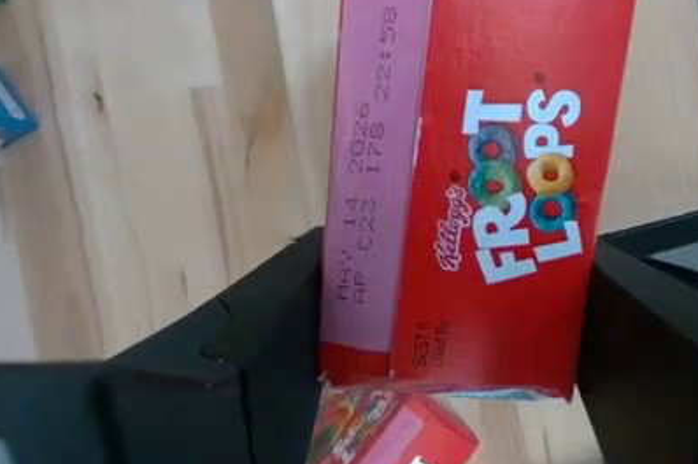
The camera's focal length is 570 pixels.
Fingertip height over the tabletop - 266 millimeters
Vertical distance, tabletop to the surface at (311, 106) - 148 millimeters
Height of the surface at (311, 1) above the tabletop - 149 millimeters
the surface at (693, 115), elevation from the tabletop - 150 millimeters
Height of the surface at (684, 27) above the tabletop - 150 millimeters
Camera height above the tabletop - 370 millimeters
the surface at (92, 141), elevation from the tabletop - 0 millimeters
